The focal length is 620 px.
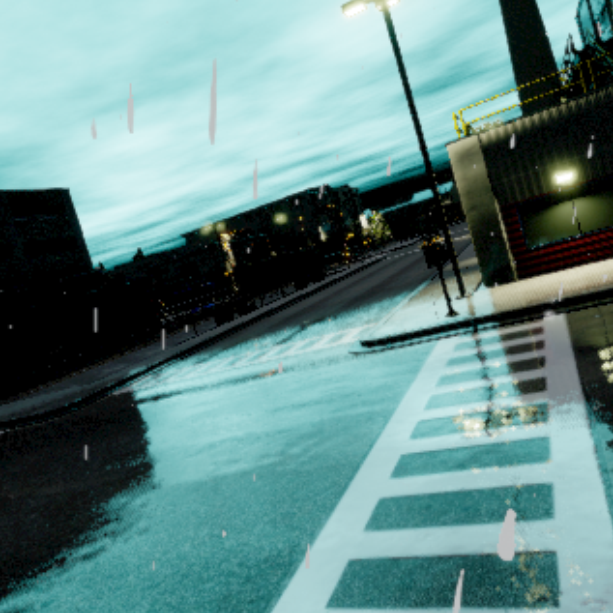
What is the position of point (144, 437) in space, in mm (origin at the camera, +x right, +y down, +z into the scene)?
(-3973, 3212, 14378)

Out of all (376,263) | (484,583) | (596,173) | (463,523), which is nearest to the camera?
(484,583)

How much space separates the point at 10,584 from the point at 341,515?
14.8ft

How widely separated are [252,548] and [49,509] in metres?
5.43

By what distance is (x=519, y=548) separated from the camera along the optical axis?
19.1 feet

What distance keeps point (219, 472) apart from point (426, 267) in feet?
110

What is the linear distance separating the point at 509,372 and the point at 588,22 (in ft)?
158

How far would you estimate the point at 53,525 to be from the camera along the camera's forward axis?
31.7 feet

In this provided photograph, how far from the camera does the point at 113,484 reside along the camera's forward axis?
438 inches

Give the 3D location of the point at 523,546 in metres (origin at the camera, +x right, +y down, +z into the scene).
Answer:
(1.89, 2.18, 5.85)

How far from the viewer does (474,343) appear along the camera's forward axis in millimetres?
14995

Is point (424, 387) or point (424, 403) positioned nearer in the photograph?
point (424, 403)

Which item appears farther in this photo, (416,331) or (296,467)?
(416,331)

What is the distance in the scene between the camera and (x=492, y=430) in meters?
9.01

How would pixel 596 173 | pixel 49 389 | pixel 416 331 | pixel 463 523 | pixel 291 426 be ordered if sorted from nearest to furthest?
pixel 463 523 → pixel 291 426 → pixel 416 331 → pixel 596 173 → pixel 49 389

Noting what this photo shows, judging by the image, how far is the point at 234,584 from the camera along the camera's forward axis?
6.30m

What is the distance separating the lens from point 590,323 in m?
13.8

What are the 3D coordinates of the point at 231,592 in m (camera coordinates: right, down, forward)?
(-0.80, 2.94, 6.16)

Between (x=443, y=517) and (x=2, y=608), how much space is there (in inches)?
211

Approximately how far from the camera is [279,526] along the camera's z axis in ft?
24.5

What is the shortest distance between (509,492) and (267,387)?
997 centimetres

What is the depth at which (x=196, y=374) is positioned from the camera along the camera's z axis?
899 inches

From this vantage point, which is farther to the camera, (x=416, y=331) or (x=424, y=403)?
(x=416, y=331)
